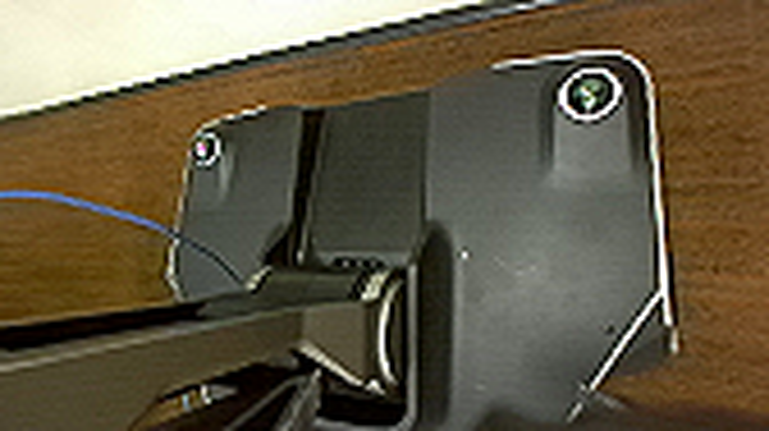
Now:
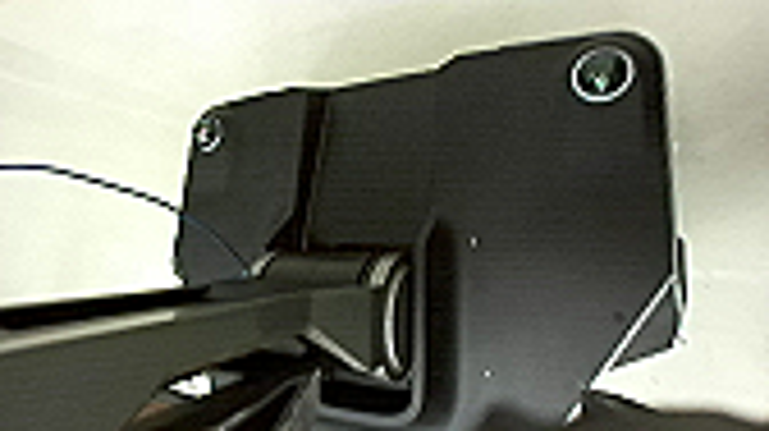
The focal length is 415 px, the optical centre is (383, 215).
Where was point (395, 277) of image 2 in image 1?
[389, 291]
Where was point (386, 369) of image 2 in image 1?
[381, 383]
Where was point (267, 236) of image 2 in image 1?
[263, 250]
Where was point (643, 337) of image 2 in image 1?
[634, 347]
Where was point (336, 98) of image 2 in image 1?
[332, 116]
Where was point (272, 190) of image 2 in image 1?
[268, 204]
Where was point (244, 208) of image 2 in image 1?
[240, 222]
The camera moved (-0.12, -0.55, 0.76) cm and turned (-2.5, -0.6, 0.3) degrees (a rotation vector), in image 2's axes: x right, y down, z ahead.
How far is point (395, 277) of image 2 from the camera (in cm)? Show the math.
Match in image 1: (389, 291)
Lens distortion: small
With the camera's turn undone = (389, 291) rotated by (2.5, 0.6, -0.3) degrees = (394, 272)
Shift in y = 272 − 277 = -5 px, too small to triangulate
Depth ≈ 38.7 cm
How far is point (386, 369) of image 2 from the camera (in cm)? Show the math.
Match in image 1: (381, 383)
Lens distortion: small
With the camera's turn undone = (381, 383) rotated by (2.5, 0.6, -0.3) degrees = (386, 362)
Shift in y = 362 − 369 = -7 px, too small to triangulate
Depth ≈ 38.4 cm
